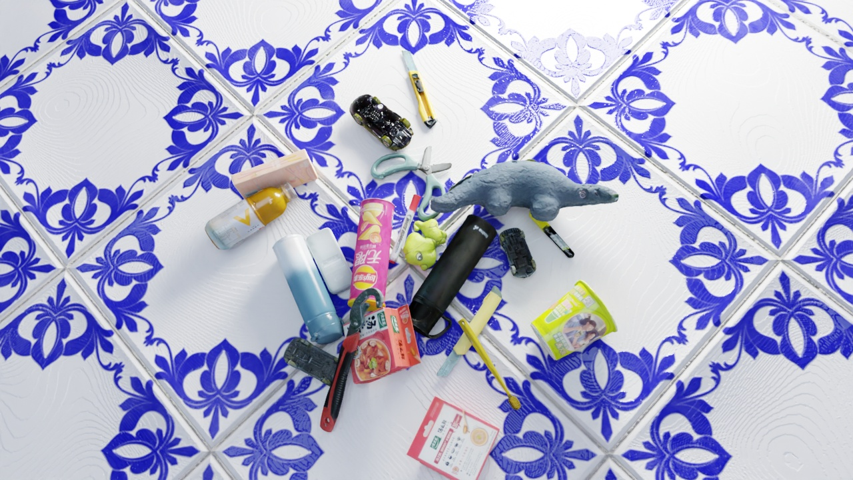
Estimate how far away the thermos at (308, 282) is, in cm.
117.1
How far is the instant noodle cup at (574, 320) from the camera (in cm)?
109.7
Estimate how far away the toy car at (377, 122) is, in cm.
130.3
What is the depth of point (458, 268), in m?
1.13
